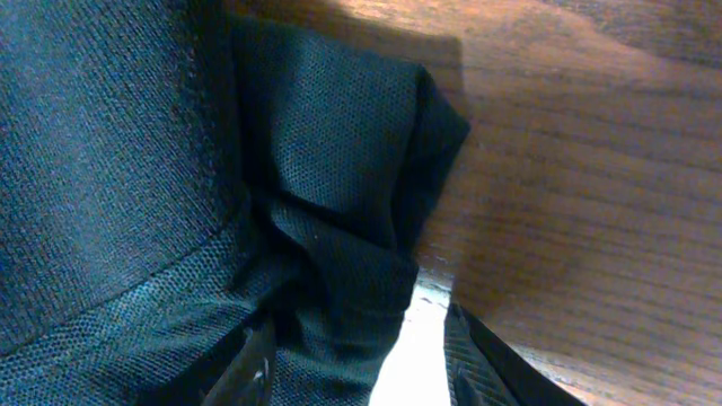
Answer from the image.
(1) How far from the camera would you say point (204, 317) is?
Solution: about 7.7 cm
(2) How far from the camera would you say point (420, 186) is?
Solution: about 9.0 cm
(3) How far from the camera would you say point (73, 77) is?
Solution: about 6.2 cm
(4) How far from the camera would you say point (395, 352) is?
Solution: about 10.5 cm
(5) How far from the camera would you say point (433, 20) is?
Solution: about 8.6 cm
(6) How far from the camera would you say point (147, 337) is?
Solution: about 7.5 cm
